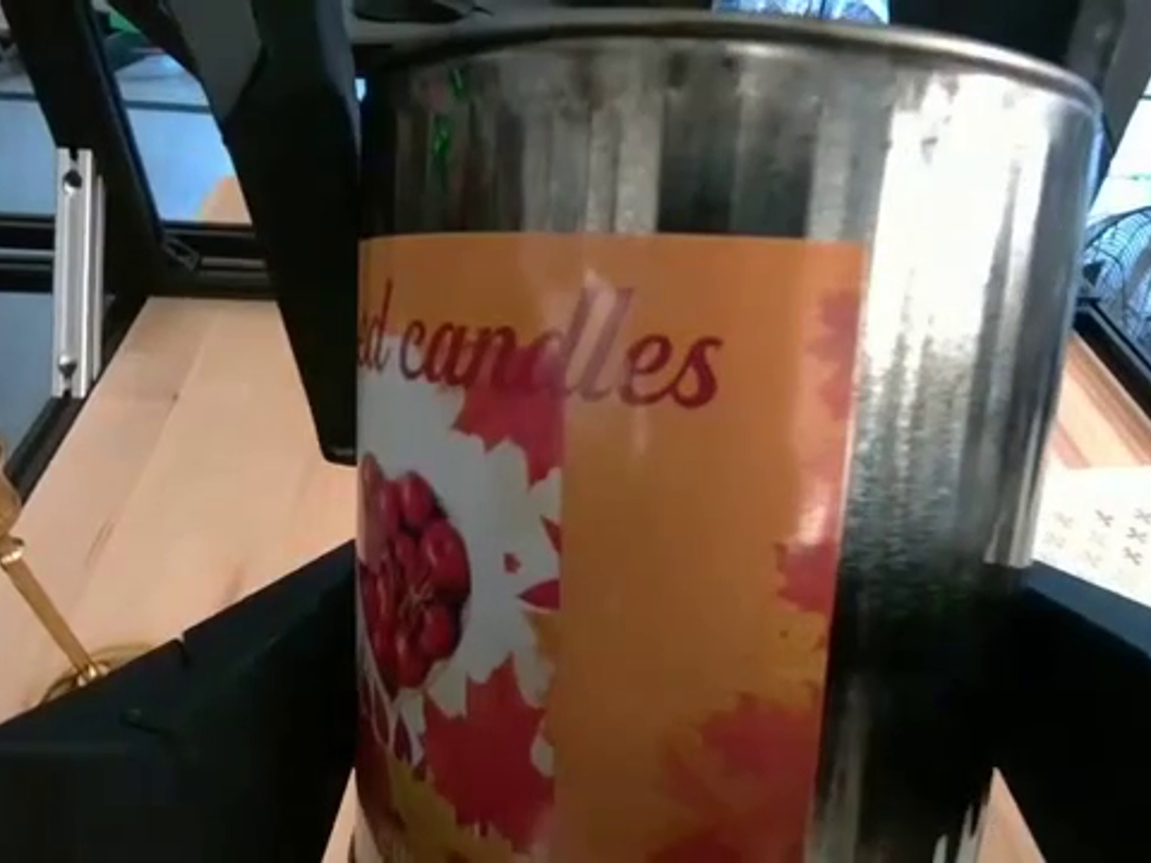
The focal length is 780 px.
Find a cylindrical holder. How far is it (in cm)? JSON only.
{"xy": [722, 216], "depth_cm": 5.4}
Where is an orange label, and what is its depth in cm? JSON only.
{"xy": [605, 375], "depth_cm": 5.7}
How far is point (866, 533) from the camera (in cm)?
6.0
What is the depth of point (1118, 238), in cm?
144.2
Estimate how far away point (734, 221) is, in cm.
5.4
